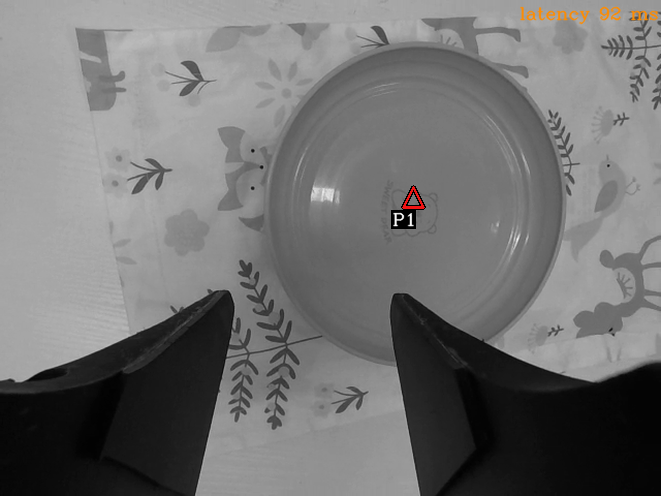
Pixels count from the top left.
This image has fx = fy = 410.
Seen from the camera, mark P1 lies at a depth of 26.7 centimetres.
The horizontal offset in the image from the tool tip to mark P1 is 6.3 centimetres to the right.
